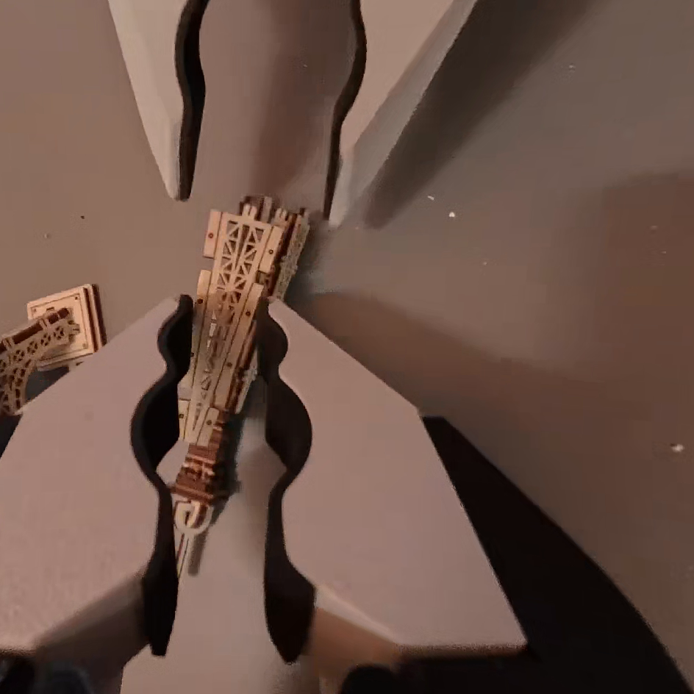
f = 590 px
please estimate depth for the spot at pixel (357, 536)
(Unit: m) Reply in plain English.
The distance from the camera to the spot at pixel (357, 536) is 0.08m.
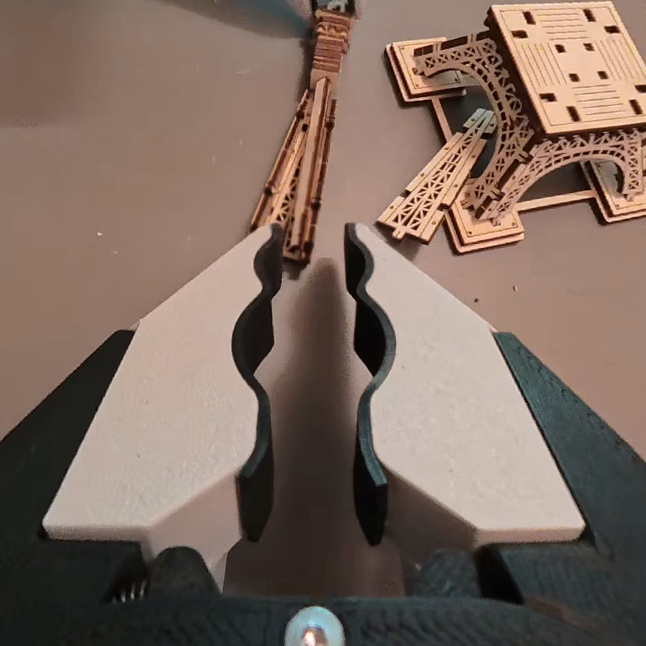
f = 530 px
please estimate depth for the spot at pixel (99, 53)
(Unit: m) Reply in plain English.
The distance from the camera to the spot at pixel (99, 53) is 0.17m.
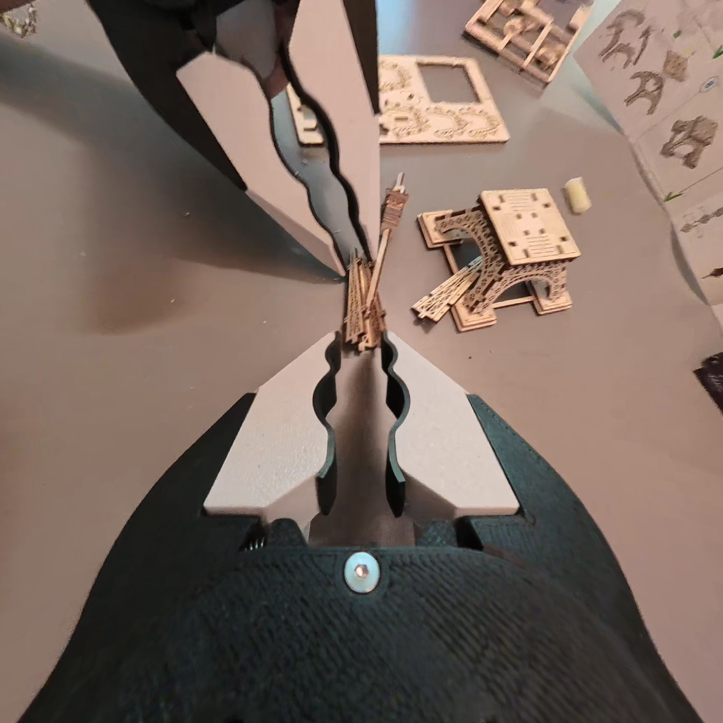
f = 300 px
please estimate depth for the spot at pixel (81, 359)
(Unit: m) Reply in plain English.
The distance from the camera to the spot at pixel (81, 359) is 0.14m.
